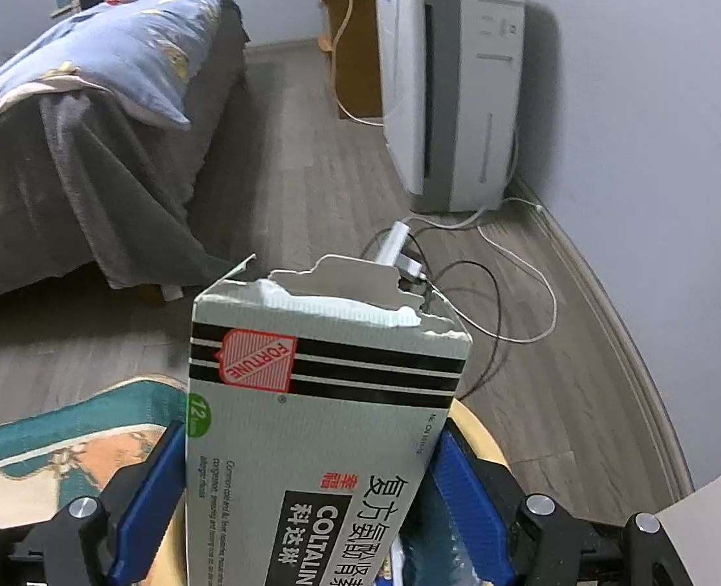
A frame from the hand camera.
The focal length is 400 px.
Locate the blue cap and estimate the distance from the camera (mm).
There isn't a blue cap in this view.
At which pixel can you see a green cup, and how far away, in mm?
No green cup in view, so I can't say.
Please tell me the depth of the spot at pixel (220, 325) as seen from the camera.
About 84 mm.
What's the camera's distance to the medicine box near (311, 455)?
About 98 mm.
